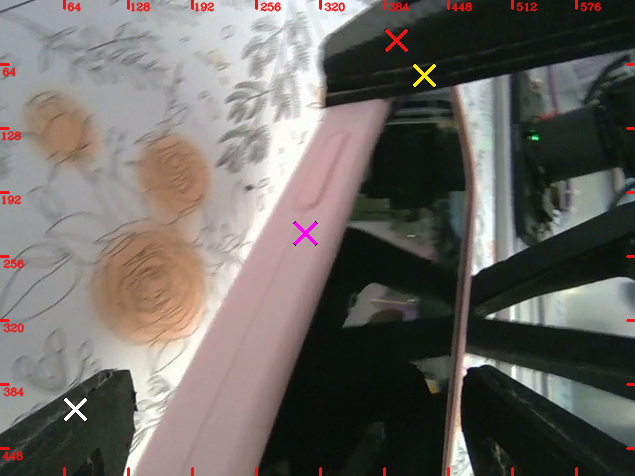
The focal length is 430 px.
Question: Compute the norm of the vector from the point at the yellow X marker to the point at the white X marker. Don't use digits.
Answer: eight centimetres

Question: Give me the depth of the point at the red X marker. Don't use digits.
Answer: seven centimetres

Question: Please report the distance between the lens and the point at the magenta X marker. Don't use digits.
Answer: six centimetres

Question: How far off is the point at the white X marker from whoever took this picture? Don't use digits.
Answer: seven centimetres

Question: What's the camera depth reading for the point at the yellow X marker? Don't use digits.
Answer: seven centimetres

